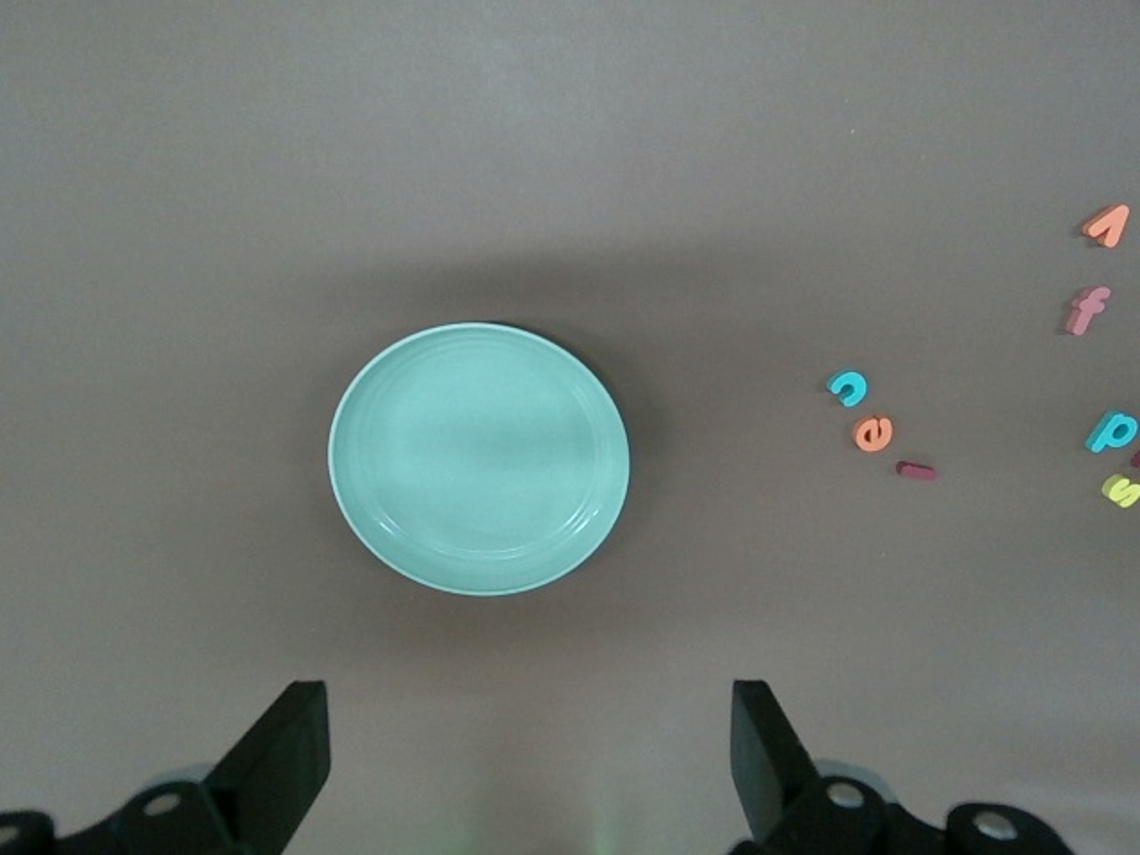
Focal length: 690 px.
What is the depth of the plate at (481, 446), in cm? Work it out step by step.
Real size ≈ 19.6 cm
Edge pixels: (328, 458), (627, 458)
Apparent size = 627 - 328 = 299 px
Depth = focal length · real size / apparent size = 690 · 19.6 / 299 = 45.2 cm
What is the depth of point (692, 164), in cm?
41.5
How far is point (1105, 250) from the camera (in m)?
0.446
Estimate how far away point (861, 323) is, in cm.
45.7
